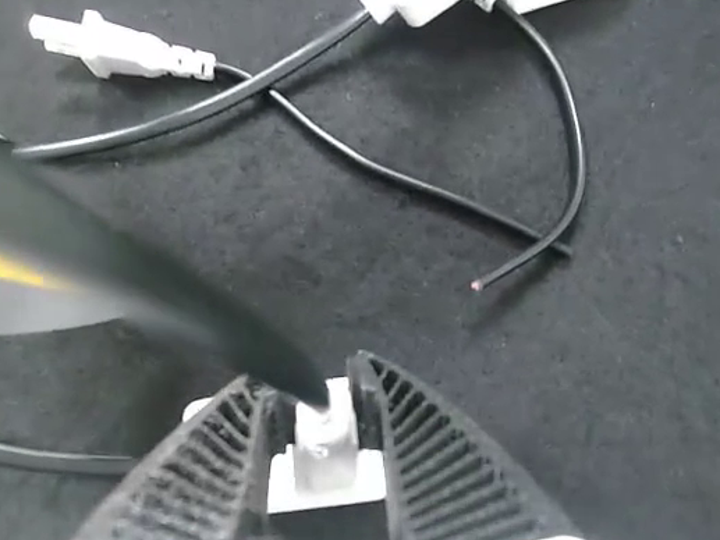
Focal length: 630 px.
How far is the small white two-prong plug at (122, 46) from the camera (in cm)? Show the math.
Physical span: about 1.6 cm
Endpoints: (112, 75), (129, 29)
Span in the image = sqrt((129 - 112)^2 + (75 - 29)^2) = 49 px
Distance = focal length * physical span / span in the image = 630 * 1.6 / 49 = 20.6 cm
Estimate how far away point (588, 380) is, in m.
0.175
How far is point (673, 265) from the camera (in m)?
0.187
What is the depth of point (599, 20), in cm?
21.8
